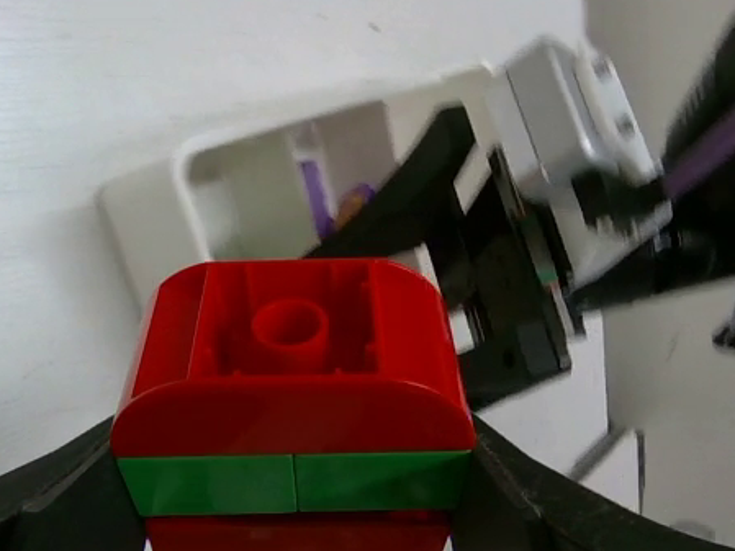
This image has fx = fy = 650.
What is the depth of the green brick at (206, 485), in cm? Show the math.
True size: about 3.0 cm
Edge pixels: (128, 487), (294, 483)
Size in pixels = sqrt((294 - 128)^2 + (487 - 483)^2) = 166 px
Depth = focal length * true size / size in pixels = 650 * 3.0 / 166 = 11.7 cm
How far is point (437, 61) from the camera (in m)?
0.53
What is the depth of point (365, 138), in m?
0.40
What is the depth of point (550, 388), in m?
0.72
